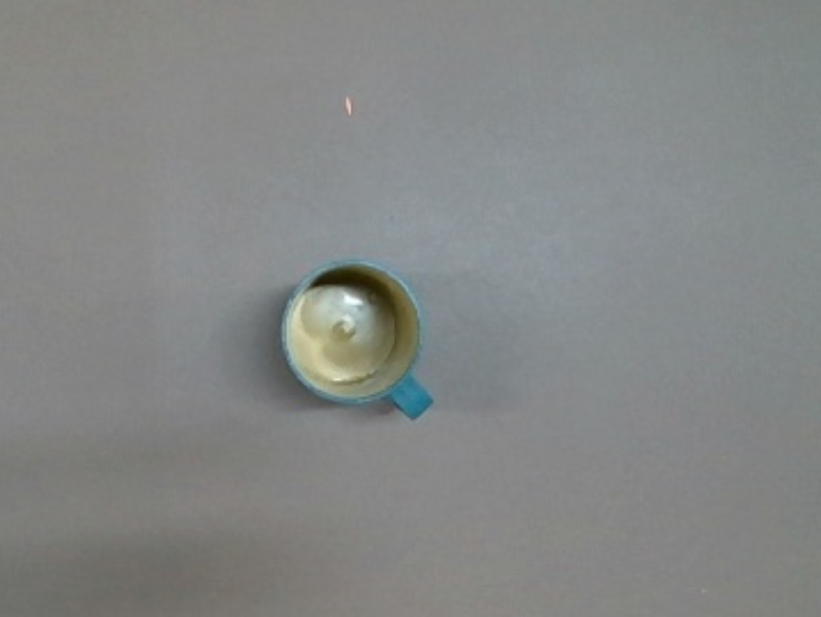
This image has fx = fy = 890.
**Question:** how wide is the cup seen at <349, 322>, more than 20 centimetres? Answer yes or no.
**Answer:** No.

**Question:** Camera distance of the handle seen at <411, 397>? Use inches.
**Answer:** 22.7 inches.

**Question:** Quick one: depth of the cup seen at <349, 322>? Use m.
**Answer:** 0.595 metres.

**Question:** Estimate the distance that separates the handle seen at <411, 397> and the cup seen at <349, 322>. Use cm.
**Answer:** 6.6 centimetres.

